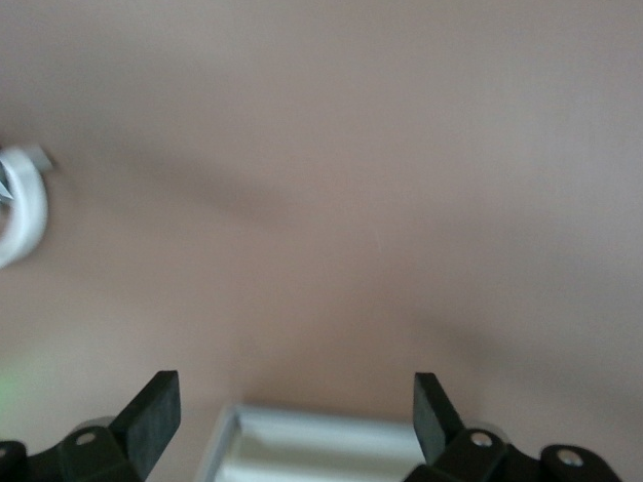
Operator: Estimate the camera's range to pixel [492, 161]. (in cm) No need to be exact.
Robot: 35 centimeters
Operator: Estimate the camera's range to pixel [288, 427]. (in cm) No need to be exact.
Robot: 44 centimeters
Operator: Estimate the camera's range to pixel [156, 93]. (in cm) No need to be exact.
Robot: 35 centimeters
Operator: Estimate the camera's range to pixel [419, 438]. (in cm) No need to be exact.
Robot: 14 centimeters
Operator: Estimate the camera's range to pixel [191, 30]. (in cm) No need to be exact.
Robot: 33 centimeters
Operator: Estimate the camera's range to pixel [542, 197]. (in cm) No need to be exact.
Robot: 35 centimeters
